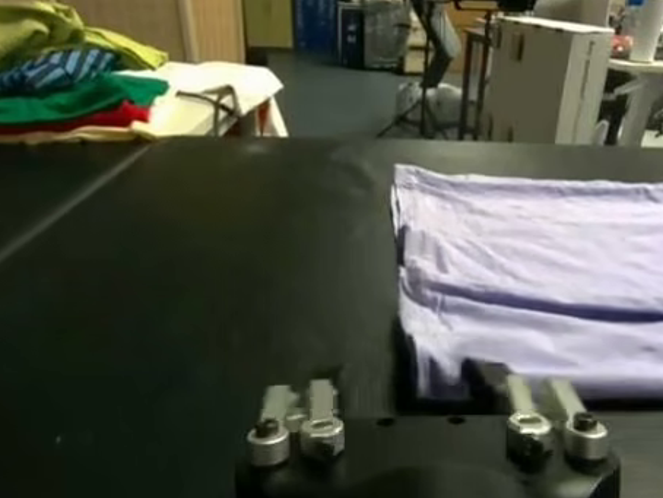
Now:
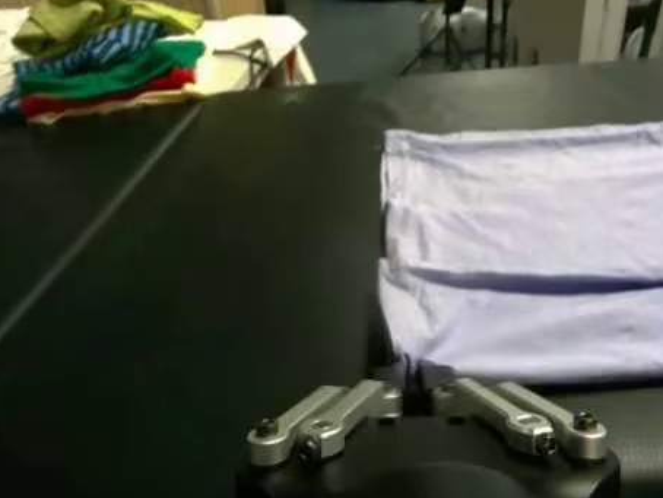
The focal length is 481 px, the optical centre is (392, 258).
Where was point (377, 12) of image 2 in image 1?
[356, 78]
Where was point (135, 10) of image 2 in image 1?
[88, 37]
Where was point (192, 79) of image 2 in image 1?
[144, 118]
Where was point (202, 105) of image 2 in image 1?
[151, 146]
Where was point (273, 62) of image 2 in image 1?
[242, 110]
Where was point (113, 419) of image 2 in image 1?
out of view
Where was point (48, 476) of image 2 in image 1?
out of view
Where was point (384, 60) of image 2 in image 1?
[360, 124]
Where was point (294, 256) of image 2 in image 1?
[225, 352]
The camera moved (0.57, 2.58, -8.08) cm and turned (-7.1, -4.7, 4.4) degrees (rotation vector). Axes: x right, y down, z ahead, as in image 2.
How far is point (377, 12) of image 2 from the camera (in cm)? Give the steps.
Match in image 1: (356, 78)
Lens distortion: small
With the camera's turn undone = (356, 78) rotated by (7.1, 4.7, -4.4) degrees = (378, 9)
Shift in y = 9 - 12 = -3 px, too small to triangulate
Estimated depth ≈ 496.1 cm
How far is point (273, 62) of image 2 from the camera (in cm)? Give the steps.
Match in image 1: (242, 110)
Lens distortion: small
With the camera's turn undone = (242, 110) rotated by (7.1, 4.7, -4.4) degrees = (265, 57)
Shift in x = 265 - 273 = -8 px, too small to triangulate
Estimated depth ≈ 91.9 cm
